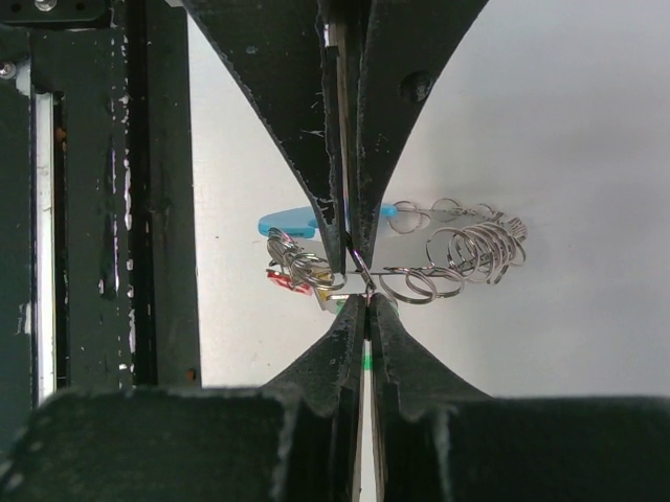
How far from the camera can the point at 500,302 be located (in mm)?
303

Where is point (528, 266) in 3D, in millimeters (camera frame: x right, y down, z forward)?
(135, 11, 305)

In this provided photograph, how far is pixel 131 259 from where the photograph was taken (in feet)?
1.010

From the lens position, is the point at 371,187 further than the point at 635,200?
No

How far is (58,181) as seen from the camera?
0.314m

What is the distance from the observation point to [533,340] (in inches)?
11.80

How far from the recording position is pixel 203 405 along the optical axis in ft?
0.113

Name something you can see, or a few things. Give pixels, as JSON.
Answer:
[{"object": "keyring", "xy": [285, 222]}]

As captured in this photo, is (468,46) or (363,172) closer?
(363,172)

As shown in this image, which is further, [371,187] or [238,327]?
[238,327]

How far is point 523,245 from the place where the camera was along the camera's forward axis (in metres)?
0.306

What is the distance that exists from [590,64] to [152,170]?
0.328 m

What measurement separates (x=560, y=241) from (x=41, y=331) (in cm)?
35.2

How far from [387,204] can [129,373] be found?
0.665ft

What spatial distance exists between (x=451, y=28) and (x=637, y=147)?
31.1cm

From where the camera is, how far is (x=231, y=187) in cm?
31.2

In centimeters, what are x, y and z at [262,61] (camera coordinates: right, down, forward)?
(-1.3, -3.5, 8.3)

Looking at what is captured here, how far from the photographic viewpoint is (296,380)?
0.268 feet
